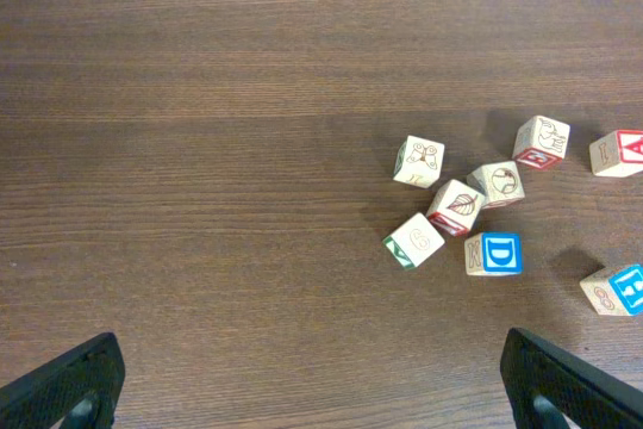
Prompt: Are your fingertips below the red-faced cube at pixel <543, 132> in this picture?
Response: Yes.

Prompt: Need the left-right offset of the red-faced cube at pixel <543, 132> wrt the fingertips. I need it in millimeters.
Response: Should be 188 mm to the right.

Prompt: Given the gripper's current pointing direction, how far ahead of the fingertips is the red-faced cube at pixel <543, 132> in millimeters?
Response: I'd say 243 mm.

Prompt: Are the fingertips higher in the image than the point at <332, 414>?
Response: Yes.

